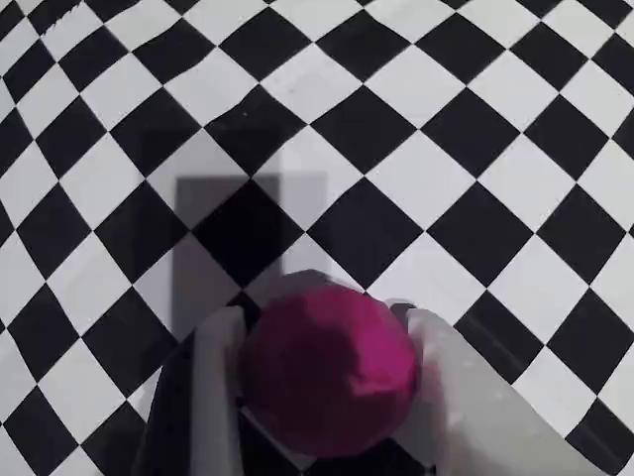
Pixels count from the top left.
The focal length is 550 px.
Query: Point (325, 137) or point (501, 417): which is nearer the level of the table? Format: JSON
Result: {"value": "point (325, 137)"}
